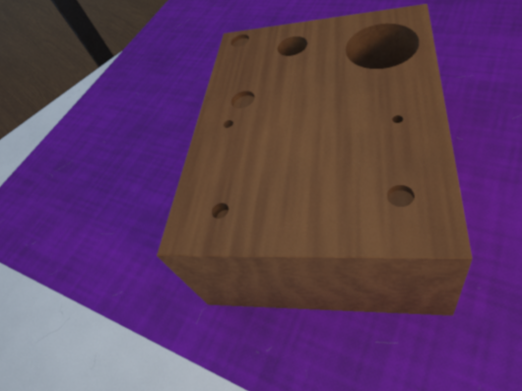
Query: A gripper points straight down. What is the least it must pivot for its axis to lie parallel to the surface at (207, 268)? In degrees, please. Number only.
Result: 0
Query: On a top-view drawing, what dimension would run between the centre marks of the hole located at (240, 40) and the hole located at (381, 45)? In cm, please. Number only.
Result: 10
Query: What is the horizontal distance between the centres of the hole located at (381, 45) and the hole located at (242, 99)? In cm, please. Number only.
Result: 9
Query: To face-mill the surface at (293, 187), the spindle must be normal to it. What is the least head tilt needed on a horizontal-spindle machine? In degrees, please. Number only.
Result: 90
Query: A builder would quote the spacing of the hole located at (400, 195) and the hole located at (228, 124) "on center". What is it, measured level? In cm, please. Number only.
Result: 11
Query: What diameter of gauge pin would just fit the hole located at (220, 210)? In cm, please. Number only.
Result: 1
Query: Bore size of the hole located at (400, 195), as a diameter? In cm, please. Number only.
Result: 1
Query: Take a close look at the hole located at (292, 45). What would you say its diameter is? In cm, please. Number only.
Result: 2
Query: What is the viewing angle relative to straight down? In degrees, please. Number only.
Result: 37
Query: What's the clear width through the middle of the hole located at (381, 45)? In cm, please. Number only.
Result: 4
